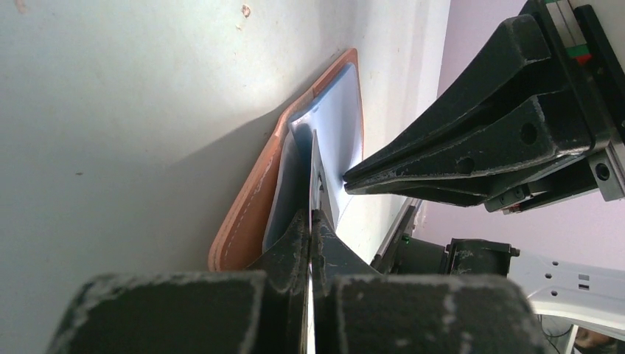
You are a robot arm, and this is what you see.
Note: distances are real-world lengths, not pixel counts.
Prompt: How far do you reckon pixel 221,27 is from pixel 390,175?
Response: Approximately 10.9cm

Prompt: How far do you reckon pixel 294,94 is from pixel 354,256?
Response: Approximately 8.7cm

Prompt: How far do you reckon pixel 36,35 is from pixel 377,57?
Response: Approximately 21.8cm

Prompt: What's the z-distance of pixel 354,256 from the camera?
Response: Approximately 8.9cm

